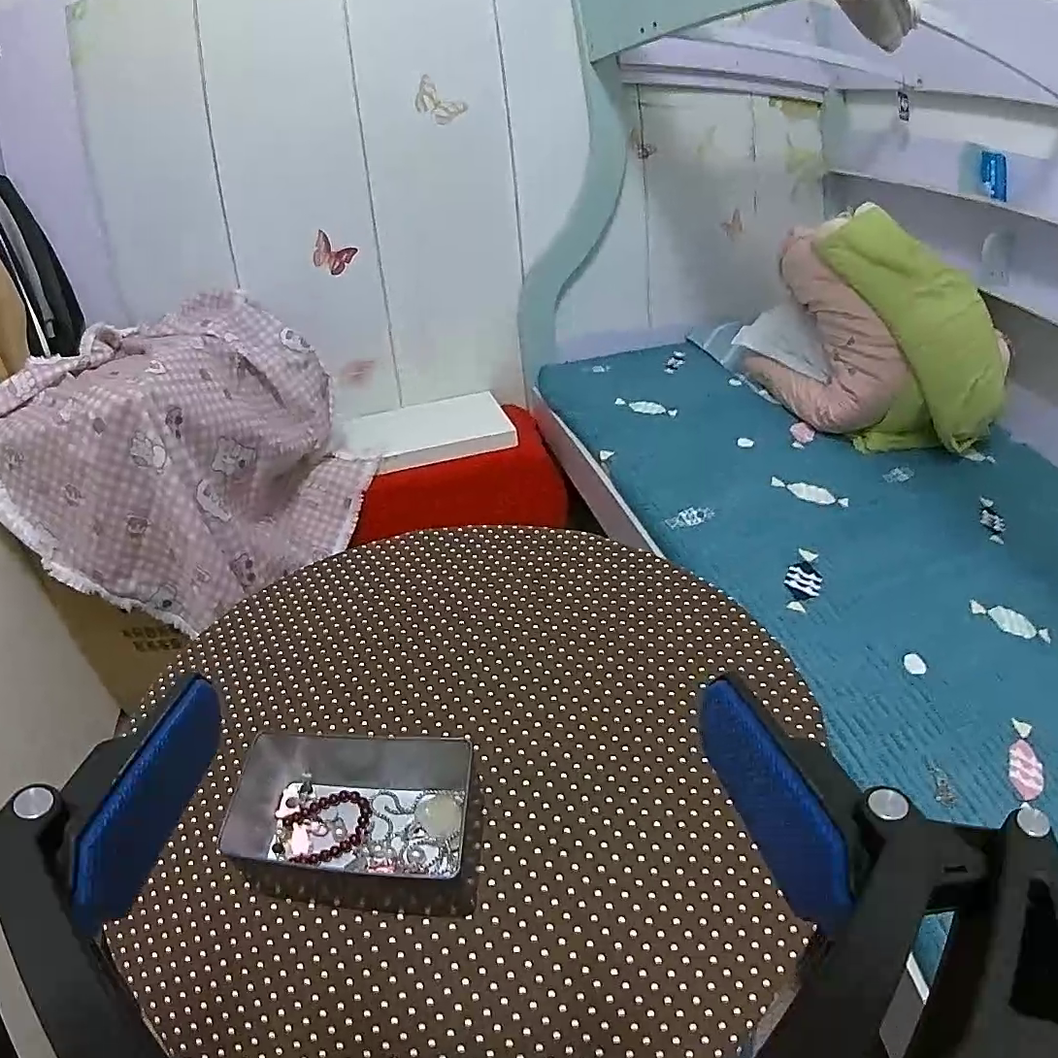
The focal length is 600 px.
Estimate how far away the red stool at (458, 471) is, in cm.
153.8
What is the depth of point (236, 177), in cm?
133.1
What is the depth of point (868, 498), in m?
1.016
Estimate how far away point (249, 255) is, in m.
1.453
